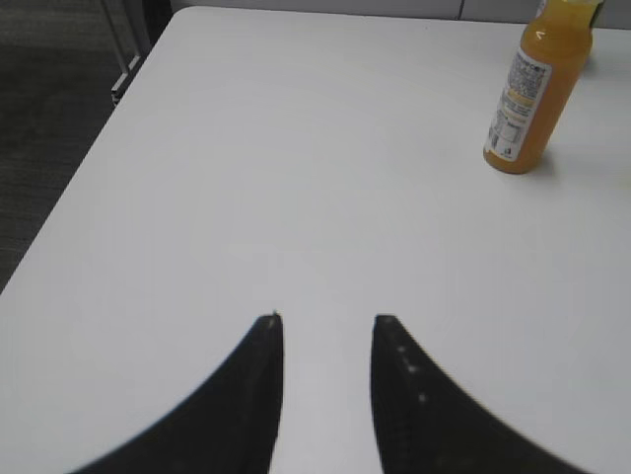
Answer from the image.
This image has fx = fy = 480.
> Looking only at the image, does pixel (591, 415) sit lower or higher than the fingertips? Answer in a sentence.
Pixel (591, 415) is lower in the image.
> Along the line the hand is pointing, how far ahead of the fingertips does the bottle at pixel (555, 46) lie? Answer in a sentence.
Depth-wise, along the approach, the bottle at pixel (555, 46) lies in front of the fingers by 299 mm.
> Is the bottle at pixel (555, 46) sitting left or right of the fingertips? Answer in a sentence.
Compared with the jaws, the bottle at pixel (555, 46) is off to the right.
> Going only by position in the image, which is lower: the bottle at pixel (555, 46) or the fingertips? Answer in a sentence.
The fingertips are lower in the image.
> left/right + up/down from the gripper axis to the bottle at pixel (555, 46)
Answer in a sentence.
In the gripper's own frame, pointing the fingers straight at the bottle at pixel (555, 46) calls for a shift of 178 mm right and 68 mm up.
